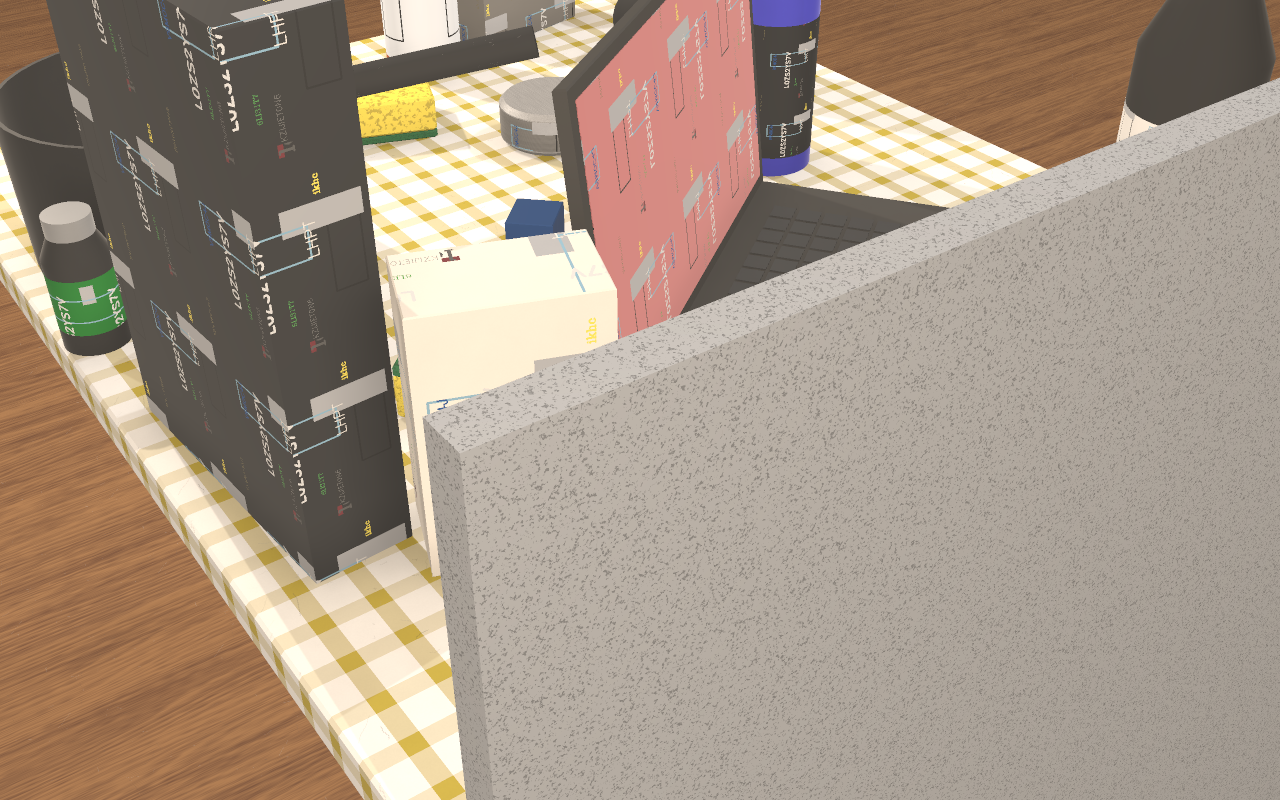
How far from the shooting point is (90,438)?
79.32 inches

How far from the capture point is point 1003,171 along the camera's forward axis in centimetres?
109.7

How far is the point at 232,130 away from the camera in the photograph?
1.870ft

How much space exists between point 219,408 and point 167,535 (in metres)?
1.196

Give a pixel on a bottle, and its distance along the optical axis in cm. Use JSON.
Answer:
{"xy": [82, 281], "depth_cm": 85.8}

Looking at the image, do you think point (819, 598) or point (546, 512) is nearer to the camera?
point (546, 512)

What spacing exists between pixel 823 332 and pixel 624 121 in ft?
1.181

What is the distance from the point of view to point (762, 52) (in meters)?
1.035

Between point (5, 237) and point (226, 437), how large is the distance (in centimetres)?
39.1

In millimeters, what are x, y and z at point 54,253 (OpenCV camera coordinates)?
(-355, -89, 851)

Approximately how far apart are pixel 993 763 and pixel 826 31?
285.0 centimetres

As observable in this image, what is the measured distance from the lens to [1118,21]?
11.010ft

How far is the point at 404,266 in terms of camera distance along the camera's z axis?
667mm

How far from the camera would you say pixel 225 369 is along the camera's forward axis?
2.285 ft

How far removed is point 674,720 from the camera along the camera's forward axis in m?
0.485

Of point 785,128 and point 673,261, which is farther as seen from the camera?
point 785,128

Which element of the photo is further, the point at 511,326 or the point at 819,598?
the point at 511,326

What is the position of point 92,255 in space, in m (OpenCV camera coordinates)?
(-0.335, -0.088, 0.857)
